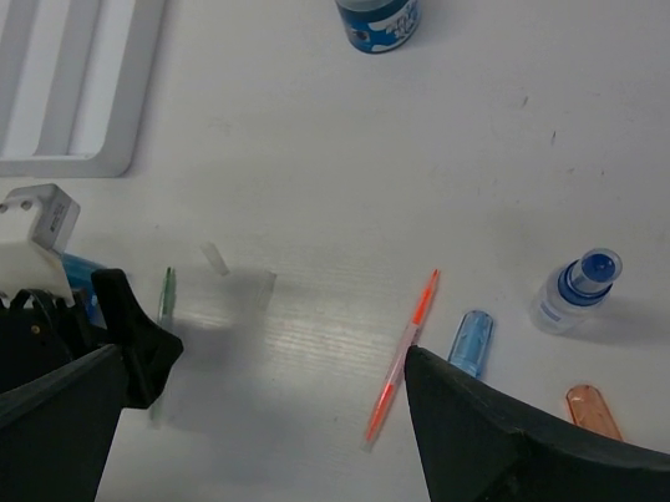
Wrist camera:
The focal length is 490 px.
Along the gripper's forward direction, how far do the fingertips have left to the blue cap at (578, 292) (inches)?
3.0 inches
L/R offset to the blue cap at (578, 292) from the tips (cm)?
right by 15.3 centimeters
